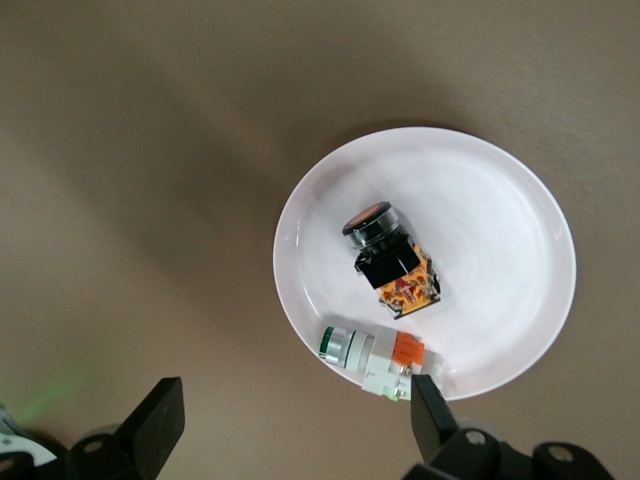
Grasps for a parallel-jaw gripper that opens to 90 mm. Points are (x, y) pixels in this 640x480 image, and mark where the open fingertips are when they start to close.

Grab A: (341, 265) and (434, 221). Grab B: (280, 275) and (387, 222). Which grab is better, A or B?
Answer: A

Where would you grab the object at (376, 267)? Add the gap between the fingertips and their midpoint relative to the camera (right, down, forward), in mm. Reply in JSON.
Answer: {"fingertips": [[353, 274], [433, 233]], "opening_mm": 60, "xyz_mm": [45, 9, 252]}

